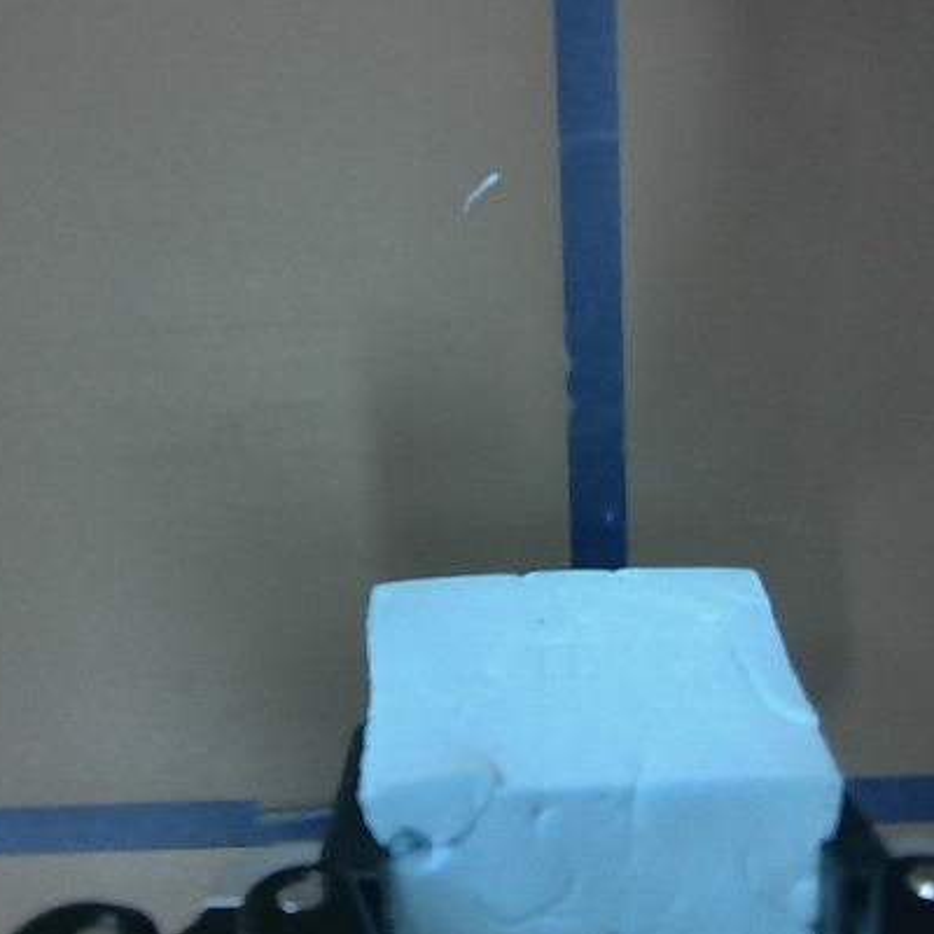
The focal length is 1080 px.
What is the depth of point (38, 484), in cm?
18.8
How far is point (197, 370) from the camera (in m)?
0.184
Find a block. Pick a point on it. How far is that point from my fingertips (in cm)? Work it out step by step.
Where the fingertips would meet: pixel (578, 782), depth ≈ 16.0 cm
Block: pixel (598, 769), depth ≈ 13.6 cm
Ahead = object depth - fingertip depth = 13.6 - 16.0 = -2.4 cm
Right of the fingertips ≈ 0.1 cm
Down from the fingertips ≈ -1.0 cm
Straight-line distance = √(ahead² + right² + down²) = √((-2.4)² + 0.1² + (-1.0)²) = 2.6 cm
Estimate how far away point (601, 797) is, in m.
0.133
